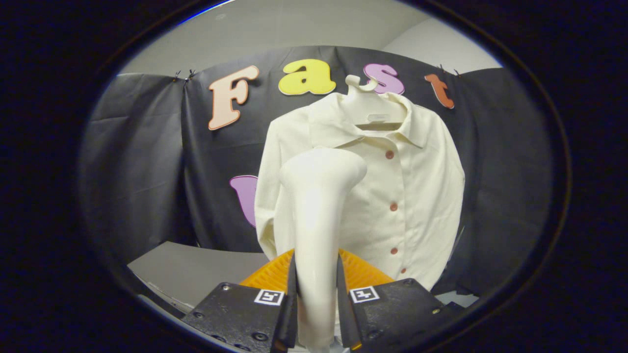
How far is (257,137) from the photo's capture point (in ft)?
1.86

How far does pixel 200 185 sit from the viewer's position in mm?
595

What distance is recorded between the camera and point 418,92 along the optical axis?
56.0 centimetres

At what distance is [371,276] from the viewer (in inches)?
3.34

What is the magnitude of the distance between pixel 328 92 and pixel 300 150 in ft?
1.53

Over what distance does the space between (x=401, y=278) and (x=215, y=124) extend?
0.87 meters

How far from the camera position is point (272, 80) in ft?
1.73

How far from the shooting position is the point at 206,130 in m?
0.55

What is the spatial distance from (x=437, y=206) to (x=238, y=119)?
0.73m

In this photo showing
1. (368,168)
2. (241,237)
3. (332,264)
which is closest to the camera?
(332,264)

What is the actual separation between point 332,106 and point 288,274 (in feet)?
0.88

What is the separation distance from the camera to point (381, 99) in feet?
0.84

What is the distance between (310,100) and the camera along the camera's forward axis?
548 millimetres

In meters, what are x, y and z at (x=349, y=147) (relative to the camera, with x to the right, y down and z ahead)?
(0.047, -0.062, 0.239)

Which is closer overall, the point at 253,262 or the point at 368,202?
the point at 368,202

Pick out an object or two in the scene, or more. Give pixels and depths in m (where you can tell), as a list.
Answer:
- black cloth wall [147,162]
- shirt [392,191]: 0.242 m
- white plastic hanger [369,105]

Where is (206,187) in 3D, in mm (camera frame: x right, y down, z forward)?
(-505, 21, 601)

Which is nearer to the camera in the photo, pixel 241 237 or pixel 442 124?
pixel 442 124
